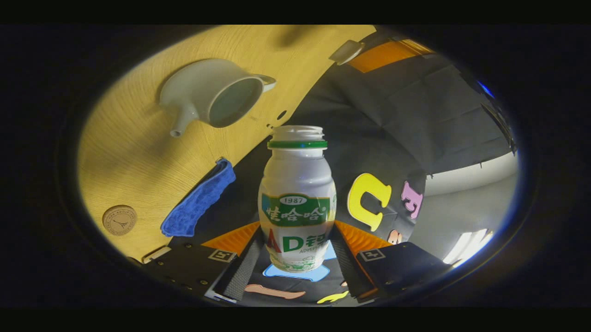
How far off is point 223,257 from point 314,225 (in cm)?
6.6

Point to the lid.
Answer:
(345, 49)

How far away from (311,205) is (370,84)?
39.68 inches

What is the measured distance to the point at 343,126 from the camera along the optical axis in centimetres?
69.1

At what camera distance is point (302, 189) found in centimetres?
9.5

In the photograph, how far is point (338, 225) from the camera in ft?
0.41

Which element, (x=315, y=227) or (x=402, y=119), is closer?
(x=315, y=227)

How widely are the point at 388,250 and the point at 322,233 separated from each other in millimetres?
53

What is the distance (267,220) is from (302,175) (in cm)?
4.6

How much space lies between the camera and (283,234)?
0.10 m

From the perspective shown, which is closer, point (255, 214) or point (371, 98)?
point (255, 214)

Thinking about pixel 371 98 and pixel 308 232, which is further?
pixel 371 98

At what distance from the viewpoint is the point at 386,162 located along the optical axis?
0.69m

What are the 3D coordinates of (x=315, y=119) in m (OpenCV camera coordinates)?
(0.114, -0.341, 0.685)

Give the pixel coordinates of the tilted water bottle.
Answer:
(298, 202)

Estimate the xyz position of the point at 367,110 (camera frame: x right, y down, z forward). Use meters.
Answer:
(0.453, -0.476, 0.745)

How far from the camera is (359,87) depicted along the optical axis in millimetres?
678

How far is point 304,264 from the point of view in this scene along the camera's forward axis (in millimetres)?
117

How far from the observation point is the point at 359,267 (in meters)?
0.06
